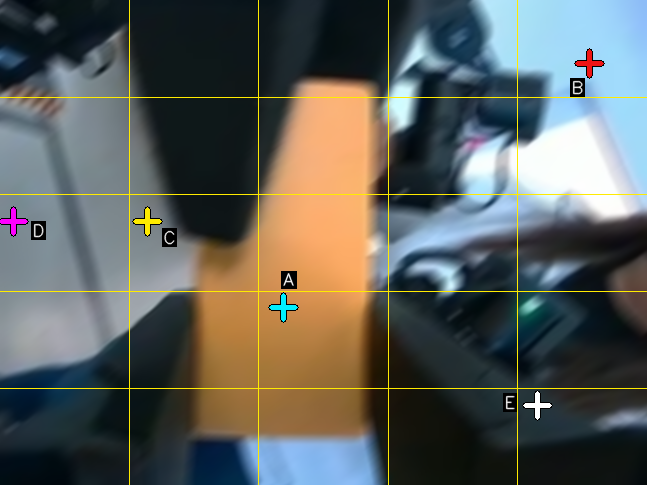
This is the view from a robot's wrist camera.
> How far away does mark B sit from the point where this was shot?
Depth: 319.7 cm.
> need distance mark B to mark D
My estimate is 283.8 cm.
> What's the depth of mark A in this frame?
Estimated at 10.2 cm.
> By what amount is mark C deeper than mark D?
86.8 cm more distance.
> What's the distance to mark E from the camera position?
Mark E sits about 7.3 cm away.
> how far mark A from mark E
About 4.3 cm, straight-line.
